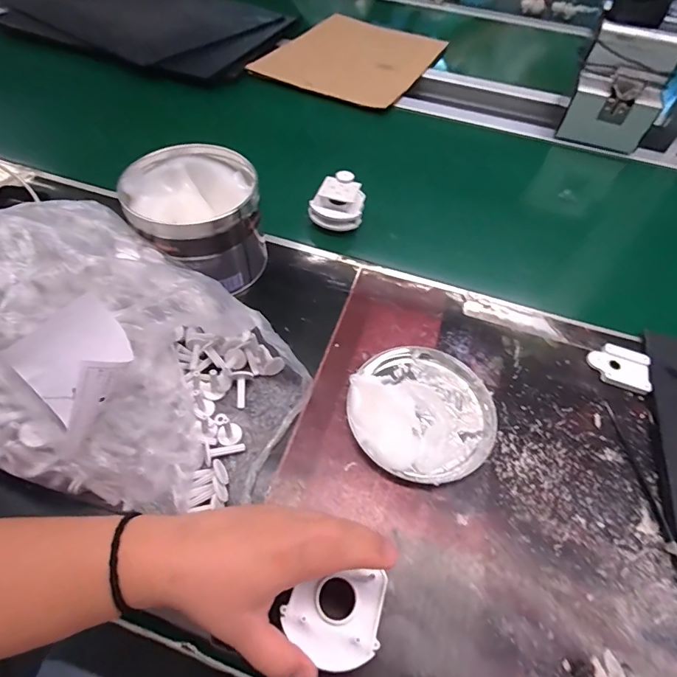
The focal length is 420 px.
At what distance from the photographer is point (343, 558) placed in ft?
0.82

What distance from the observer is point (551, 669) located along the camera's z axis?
10.93 inches

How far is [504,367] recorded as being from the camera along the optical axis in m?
0.42

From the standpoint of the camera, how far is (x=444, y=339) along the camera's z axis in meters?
0.43

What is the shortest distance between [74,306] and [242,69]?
638mm

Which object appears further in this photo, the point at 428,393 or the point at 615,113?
the point at 615,113

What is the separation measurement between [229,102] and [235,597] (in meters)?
0.86

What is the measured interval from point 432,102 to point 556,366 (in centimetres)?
59.2

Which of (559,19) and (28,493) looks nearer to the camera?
(28,493)

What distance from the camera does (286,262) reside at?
0.49m

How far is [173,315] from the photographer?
33.0 cm

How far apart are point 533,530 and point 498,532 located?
28mm

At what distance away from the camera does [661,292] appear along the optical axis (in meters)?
0.81

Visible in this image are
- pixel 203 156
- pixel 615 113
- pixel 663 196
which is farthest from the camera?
pixel 663 196

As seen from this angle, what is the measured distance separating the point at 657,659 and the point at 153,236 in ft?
1.65

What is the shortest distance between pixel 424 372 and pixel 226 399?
0.615ft

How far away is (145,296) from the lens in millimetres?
341

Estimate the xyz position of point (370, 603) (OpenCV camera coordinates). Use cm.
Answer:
(2.1, 17.0, 27.1)

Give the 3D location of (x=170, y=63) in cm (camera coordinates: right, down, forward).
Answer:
(-29.5, -48.2, 74.3)

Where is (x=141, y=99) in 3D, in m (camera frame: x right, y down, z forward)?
(-0.458, -0.557, 0.986)

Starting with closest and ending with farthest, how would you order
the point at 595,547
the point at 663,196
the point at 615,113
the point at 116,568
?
the point at 116,568 < the point at 595,547 < the point at 615,113 < the point at 663,196

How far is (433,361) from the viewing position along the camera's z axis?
1.362ft

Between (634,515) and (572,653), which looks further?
(634,515)
